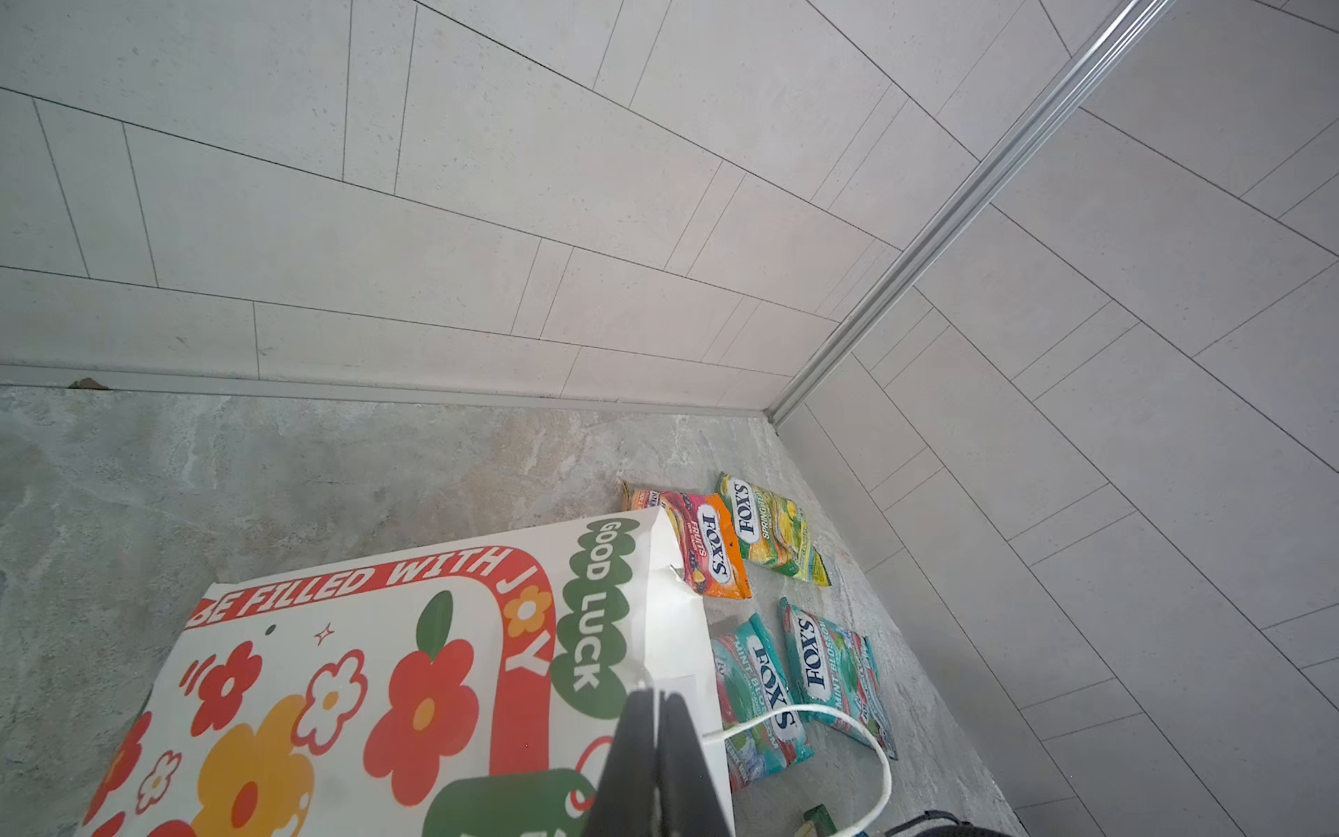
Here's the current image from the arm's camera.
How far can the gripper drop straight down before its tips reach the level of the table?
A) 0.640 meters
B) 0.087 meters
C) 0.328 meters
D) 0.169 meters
C) 0.328 meters
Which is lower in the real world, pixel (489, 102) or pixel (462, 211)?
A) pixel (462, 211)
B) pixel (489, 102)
A) pixel (462, 211)
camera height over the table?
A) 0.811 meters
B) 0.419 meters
B) 0.419 meters
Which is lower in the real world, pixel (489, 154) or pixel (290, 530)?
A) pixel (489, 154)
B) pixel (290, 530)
B) pixel (290, 530)
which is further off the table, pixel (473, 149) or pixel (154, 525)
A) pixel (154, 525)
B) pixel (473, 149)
B) pixel (473, 149)
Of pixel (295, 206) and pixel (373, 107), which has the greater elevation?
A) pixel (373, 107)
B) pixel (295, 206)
A) pixel (373, 107)
